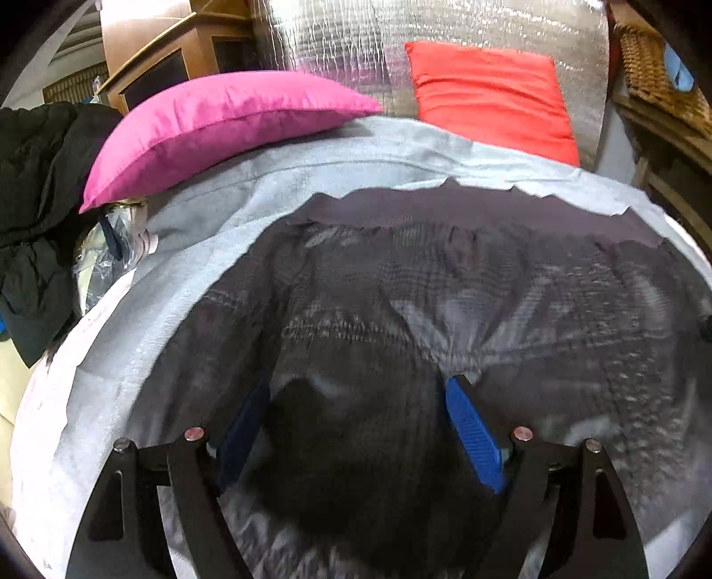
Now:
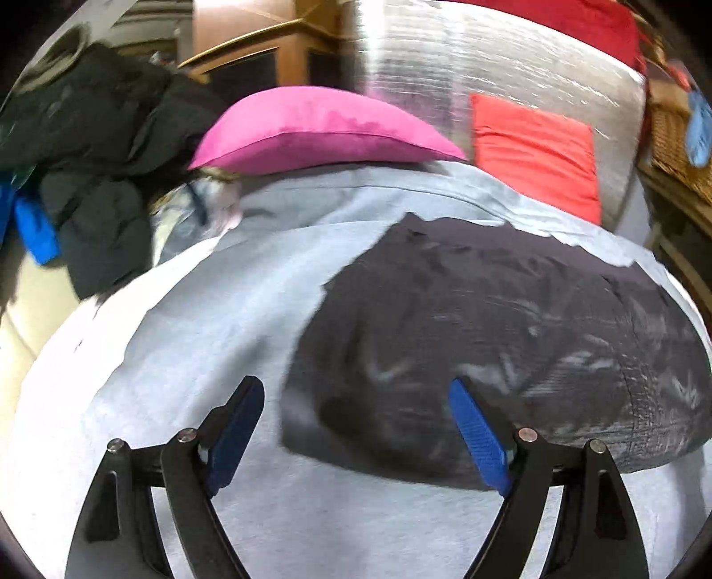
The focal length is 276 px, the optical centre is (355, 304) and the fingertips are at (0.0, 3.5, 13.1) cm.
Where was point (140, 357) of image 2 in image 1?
[75, 419]
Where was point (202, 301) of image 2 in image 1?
[111, 352]
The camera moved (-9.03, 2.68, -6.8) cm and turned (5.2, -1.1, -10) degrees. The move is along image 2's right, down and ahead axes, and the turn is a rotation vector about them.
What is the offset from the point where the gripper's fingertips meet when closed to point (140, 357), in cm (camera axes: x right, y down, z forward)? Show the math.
In image 1: (75, 419)
Lens distortion: too large to triangulate
Estimated depth: about 20.9 cm
Right of the camera: about -21.6 cm
Down from the camera: about 5.3 cm
Offset = (right, down, depth) - fingertips = (-21.6, 5.3, 20.9) - (0.0, 3.5, 13.1) = (-21.6, 1.8, 7.8) cm
Is that point where the fingertips would close? no
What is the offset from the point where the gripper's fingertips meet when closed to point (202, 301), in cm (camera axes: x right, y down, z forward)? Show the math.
In image 1: (111, 352)
Lens distortion: too large to triangulate
Estimated depth: about 26.8 cm
Right of the camera: about -16.8 cm
Down from the camera: about -0.3 cm
Offset = (right, down, depth) - fingertips = (-16.8, -0.3, 26.8) - (0.0, 3.5, 13.1) = (-16.8, -3.8, 13.7) cm
Is that point where the fingertips would close? no
